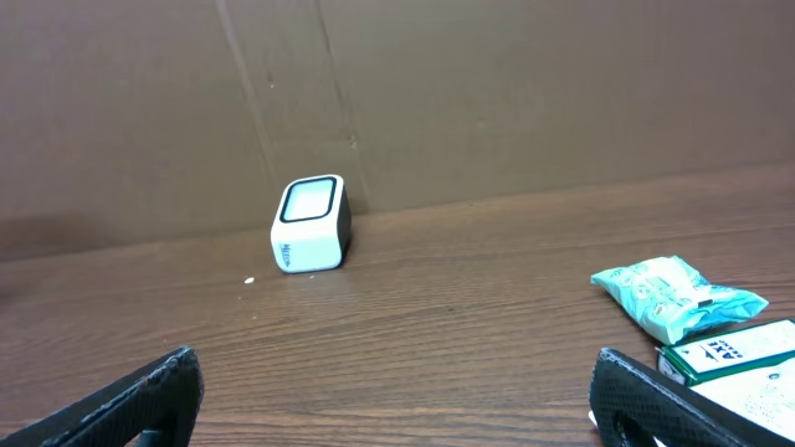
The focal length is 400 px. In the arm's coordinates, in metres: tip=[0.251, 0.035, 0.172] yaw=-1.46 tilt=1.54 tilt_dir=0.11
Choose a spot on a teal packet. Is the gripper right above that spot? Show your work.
Teal packet: pixel (668, 298)
Where the gripper would land: below the image
Error right in the image ≈ 0.178 m
Error up in the image ≈ 0.172 m
Image right, in the arm's axes = (cos(yaw), sin(yaw)) = (cos(-1.46), sin(-1.46)) = (0.111, -0.994)
Image up, in the arm's axes = (-sin(yaw), cos(yaw)) = (0.994, 0.111)
Move = error right × image right + error up × image up = 0.178 × (0.111, -0.994) + 0.172 × (0.994, 0.111) = (0.191, -0.158) m
Goal = tip + move = (0.251, 0.035) + (0.191, -0.158) = (0.442, -0.123) m
Distance to move = √(0.191² + (-0.158)²) = 0.248 m
Lined up (within 0.02 m)? 0.248 ≥ 0.02, so no
